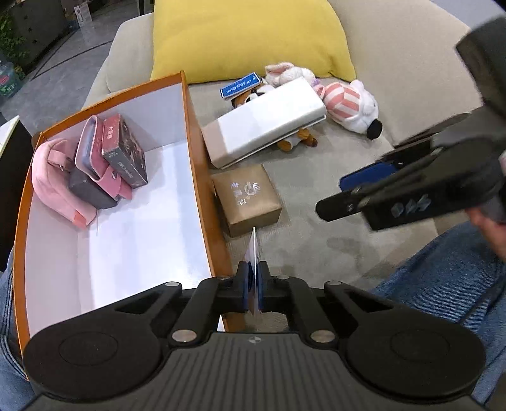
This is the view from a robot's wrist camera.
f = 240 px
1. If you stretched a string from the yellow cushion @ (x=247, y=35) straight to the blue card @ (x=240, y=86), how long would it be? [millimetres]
The distance is about 177 millimetres.
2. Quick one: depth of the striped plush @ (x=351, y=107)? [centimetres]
I'd estimate 30.8 centimetres.
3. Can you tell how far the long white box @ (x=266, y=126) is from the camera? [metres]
The depth is 0.276 metres.
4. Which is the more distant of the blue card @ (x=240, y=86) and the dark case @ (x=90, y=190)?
Farther: the blue card
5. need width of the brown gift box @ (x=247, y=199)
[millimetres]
About 61 millimetres.
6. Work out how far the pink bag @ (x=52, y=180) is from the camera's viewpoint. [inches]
Looks like 7.4 inches.
